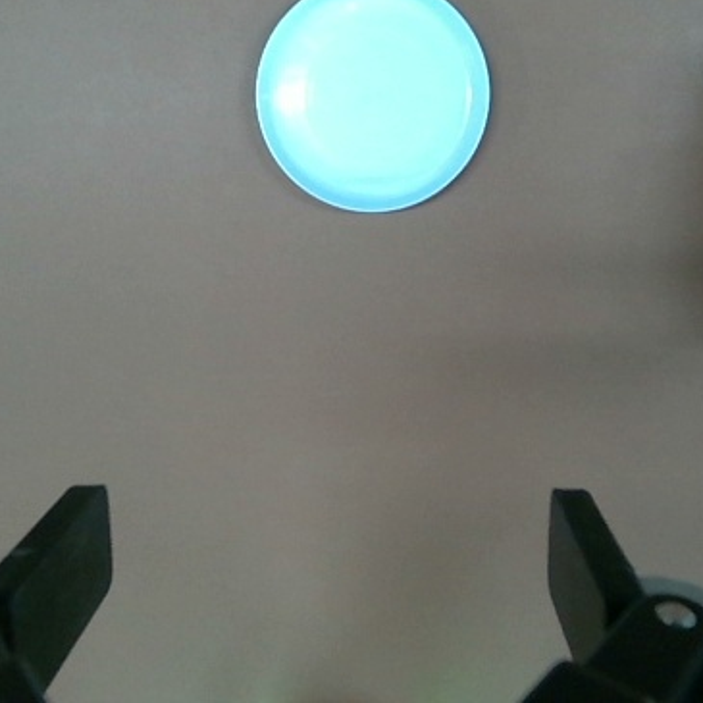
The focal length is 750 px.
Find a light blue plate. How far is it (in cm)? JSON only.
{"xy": [372, 68], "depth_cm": 60.2}
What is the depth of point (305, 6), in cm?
58.5
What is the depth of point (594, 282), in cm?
63.0
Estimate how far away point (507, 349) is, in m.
0.638
